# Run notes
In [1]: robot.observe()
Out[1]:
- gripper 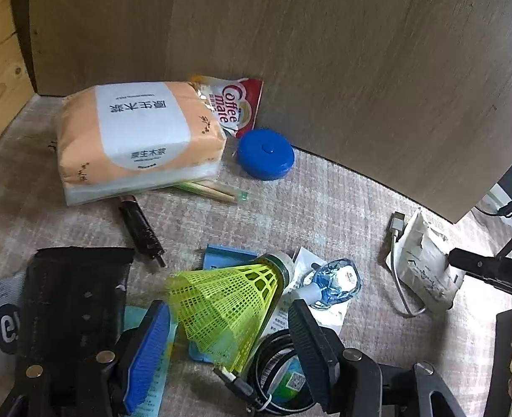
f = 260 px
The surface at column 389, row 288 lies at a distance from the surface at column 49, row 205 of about 30.8 cm.
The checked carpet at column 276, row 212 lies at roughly 21.1 cm from the camera.
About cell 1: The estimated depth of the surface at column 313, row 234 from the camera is 21.0 cm.
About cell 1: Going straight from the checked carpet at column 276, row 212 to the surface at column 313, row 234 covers 3.6 cm.
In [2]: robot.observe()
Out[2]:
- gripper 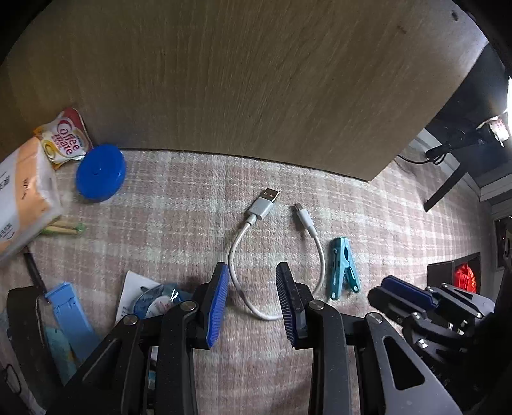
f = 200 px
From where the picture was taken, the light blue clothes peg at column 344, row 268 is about 18.2 cm away.
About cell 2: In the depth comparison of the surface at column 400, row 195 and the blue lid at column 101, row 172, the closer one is the blue lid at column 101, row 172.
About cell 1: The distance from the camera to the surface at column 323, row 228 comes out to 21.5 cm.
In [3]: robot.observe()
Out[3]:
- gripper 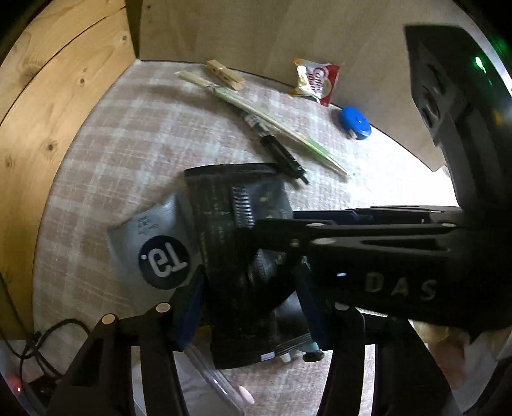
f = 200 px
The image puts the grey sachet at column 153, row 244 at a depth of 13.1 cm.
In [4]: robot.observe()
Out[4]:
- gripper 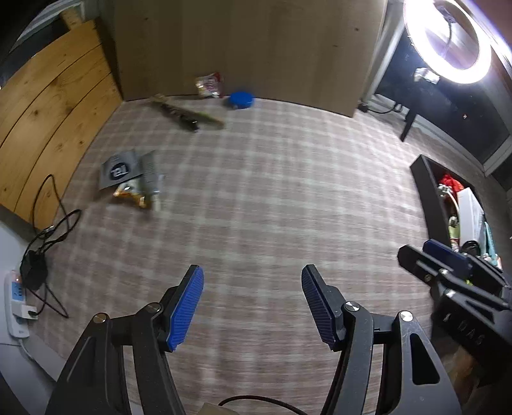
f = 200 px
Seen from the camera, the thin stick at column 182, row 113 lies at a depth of 33.3 cm.
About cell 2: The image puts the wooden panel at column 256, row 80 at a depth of 11.3 cm.
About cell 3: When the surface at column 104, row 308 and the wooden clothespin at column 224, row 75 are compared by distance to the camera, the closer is the surface at column 104, row 308.
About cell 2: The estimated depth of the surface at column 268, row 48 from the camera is 9.0 cm.
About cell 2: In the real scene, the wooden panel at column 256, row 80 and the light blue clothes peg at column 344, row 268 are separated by 18.8 cm, point to point.
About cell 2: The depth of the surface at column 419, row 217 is 26.0 cm.
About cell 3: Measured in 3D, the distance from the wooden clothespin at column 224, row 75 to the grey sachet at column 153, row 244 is 19.4 cm.
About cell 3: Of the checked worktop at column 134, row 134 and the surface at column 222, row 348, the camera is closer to the surface at column 222, row 348.
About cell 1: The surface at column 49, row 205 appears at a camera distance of 16.6 cm.
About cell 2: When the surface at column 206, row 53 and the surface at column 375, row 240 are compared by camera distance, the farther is the surface at column 375, row 240.
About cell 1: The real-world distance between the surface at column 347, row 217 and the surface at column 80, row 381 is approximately 22.8 cm.
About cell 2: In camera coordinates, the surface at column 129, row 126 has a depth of 14.1 cm.
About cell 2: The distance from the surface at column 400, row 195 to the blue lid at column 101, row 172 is 39.9 cm.
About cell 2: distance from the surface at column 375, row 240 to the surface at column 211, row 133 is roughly 22.8 cm
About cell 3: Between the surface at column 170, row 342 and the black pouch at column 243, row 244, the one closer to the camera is the surface at column 170, row 342.
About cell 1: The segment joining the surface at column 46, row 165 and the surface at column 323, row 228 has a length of 26.0 cm.
